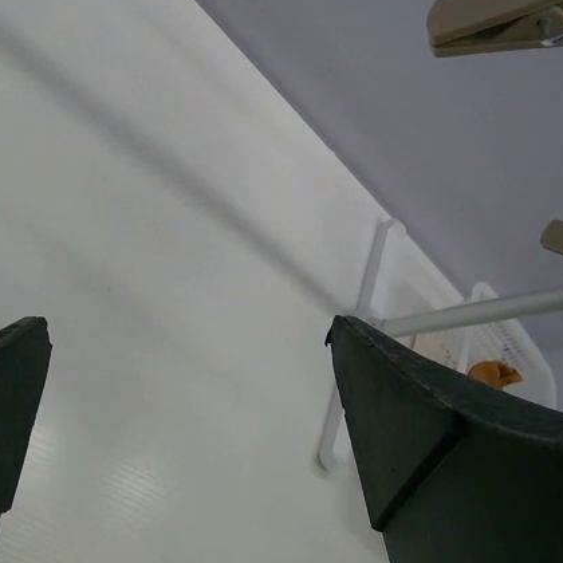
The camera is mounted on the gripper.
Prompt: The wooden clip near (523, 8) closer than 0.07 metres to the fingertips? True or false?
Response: False.

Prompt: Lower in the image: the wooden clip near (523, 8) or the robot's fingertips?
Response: The robot's fingertips.

